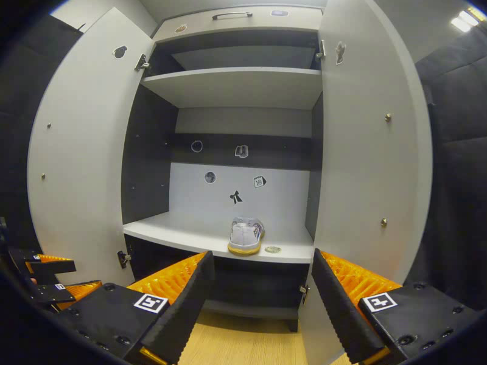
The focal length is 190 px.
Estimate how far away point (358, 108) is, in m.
0.201
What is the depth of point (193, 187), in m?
0.639
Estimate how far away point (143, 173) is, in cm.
47.6
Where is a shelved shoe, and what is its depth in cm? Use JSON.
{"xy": [245, 236], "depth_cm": 35.3}
